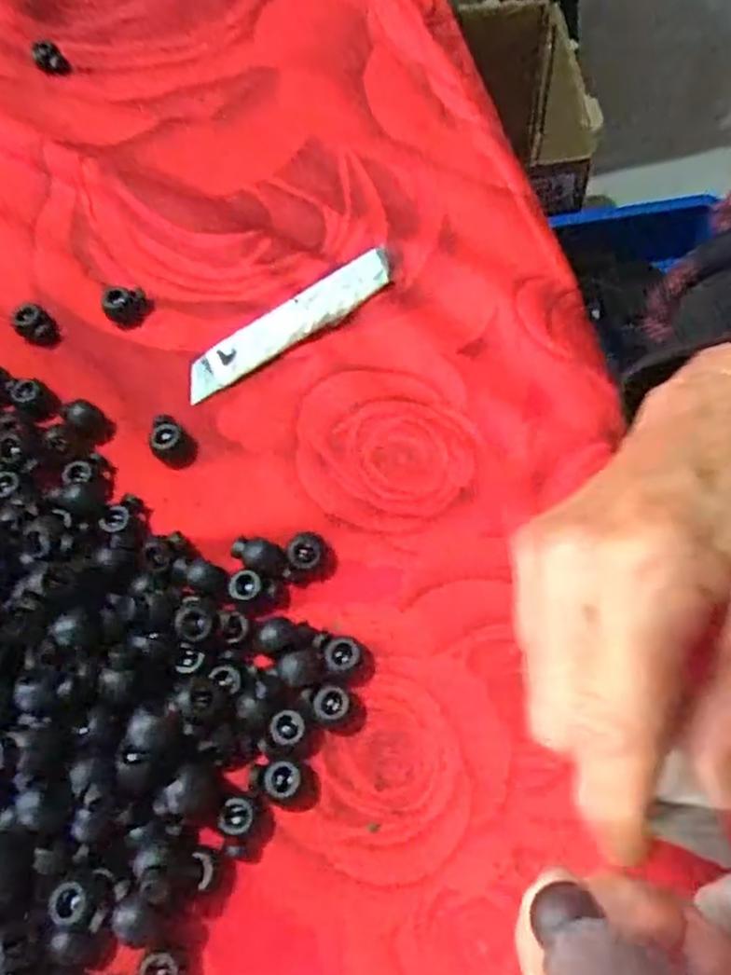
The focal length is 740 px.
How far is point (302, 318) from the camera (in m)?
0.317
